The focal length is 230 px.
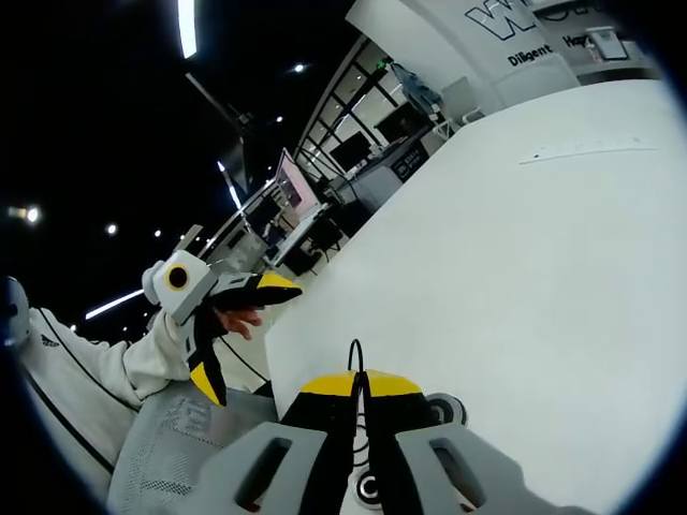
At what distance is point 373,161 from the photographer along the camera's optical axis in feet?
7.79

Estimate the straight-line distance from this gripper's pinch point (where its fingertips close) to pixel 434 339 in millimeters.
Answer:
109

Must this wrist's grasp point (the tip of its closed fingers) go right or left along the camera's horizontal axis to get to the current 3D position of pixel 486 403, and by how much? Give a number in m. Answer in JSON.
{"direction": "right", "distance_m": 0.090}

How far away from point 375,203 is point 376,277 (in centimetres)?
224.7

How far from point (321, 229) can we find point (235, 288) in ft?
11.58

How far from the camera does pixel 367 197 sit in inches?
99.18

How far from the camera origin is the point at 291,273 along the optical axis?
3.95m

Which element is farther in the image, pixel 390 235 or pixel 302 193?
pixel 302 193

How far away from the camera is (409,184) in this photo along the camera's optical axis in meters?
0.69

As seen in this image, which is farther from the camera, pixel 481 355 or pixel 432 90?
pixel 432 90

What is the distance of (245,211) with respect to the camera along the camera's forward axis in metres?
5.14

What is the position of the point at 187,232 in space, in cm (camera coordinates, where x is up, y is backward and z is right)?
(67.0, -390.1, -363.1)

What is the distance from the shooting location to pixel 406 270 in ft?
1.09

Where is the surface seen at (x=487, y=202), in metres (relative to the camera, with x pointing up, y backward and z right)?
(0.095, -0.302, 0.207)

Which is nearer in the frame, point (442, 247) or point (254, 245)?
point (442, 247)

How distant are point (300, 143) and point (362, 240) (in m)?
5.27

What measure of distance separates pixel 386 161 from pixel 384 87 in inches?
81.57

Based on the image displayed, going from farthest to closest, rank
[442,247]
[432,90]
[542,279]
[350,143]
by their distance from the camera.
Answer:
[350,143], [432,90], [442,247], [542,279]

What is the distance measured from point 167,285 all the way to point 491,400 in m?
0.32

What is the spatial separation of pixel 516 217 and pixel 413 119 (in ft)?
8.06

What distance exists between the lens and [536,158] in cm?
27.0

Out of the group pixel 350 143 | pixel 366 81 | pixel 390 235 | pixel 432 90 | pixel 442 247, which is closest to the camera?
pixel 442 247

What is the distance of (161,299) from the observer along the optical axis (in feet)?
0.58

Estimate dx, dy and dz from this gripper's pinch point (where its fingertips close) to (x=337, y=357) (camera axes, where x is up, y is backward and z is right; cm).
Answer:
(-6.6, -16.2, -2.8)

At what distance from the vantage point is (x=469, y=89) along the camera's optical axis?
4.753 feet

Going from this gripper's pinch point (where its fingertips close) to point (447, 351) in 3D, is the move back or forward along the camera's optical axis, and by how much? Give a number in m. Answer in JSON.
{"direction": "forward", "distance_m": 0.057}

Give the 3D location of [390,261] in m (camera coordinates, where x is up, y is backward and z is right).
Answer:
(0.003, -0.394, 0.061)
